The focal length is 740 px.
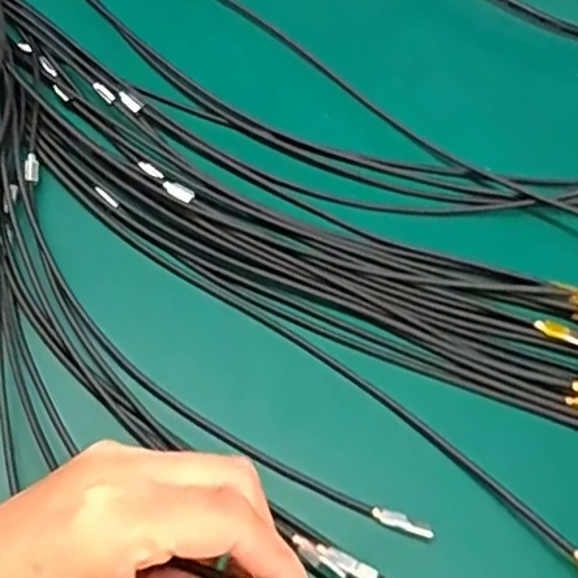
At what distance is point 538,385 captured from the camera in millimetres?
394

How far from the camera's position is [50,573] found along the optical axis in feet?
0.755

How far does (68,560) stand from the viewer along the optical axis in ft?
0.753

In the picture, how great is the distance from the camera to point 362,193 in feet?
1.407

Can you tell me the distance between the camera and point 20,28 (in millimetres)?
430

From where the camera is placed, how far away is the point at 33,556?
231mm

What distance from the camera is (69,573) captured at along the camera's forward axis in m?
0.230

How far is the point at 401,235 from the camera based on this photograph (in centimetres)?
41.9

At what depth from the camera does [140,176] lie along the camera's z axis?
0.402m
